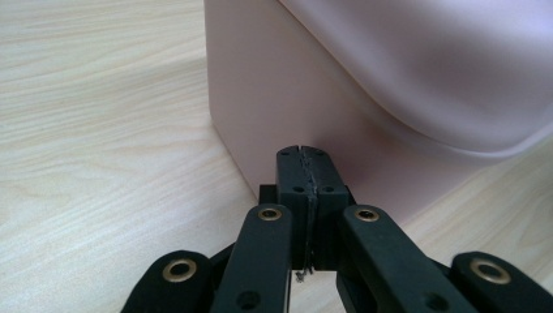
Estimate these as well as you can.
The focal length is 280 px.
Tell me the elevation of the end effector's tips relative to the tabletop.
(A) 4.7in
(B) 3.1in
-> (B)
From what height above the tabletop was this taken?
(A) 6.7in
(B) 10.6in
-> (A)
